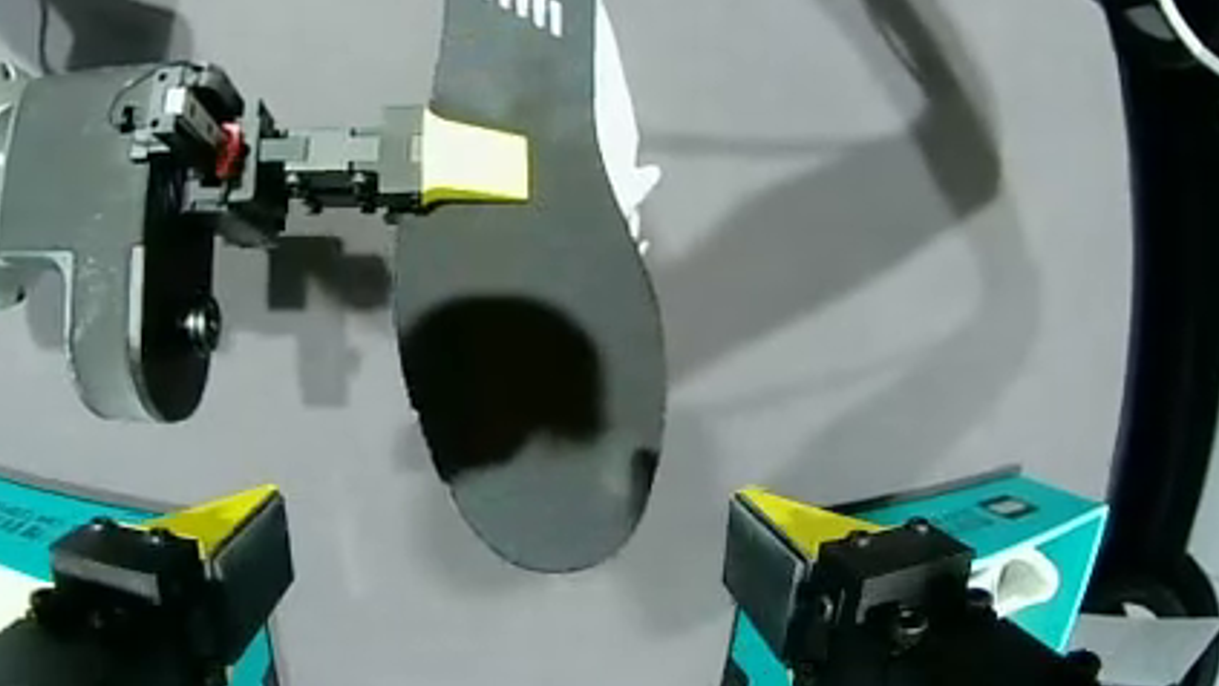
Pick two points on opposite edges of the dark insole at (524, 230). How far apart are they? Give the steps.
True size ≈ 7.5 cm
Edges: (400, 252), (621, 214)
Apparent size = √((621 - 400)² + (252 - 214)²) = 224 px
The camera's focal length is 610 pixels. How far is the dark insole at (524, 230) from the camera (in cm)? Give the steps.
Distance from the camera = focal length × true size / apparent size = 610 × 7.5 / 224 = 20.4 cm
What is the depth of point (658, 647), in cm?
44.3
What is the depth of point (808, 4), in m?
0.456
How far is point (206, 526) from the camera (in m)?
0.086
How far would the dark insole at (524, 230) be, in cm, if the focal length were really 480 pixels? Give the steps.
Distance from the camera = focal length × true size / apparent size = 480 × 7.5 / 224 = 16.1 cm
